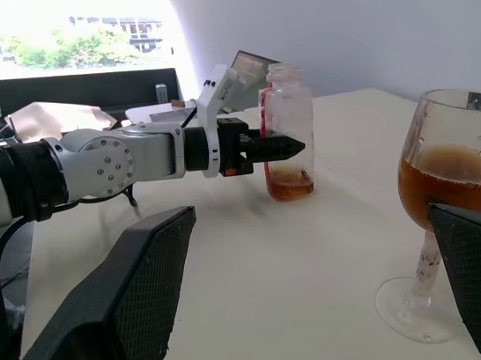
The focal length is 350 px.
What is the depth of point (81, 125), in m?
1.389
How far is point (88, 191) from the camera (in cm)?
30.5
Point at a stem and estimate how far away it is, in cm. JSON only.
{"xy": [429, 259], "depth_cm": 25.6}
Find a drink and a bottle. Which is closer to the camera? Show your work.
Drink: at (288, 184), depth ≈ 41.2 cm
Bottle: at (288, 104), depth ≈ 37.4 cm
Depths: 37.4 < 41.2
Closer: bottle
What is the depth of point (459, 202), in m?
0.198
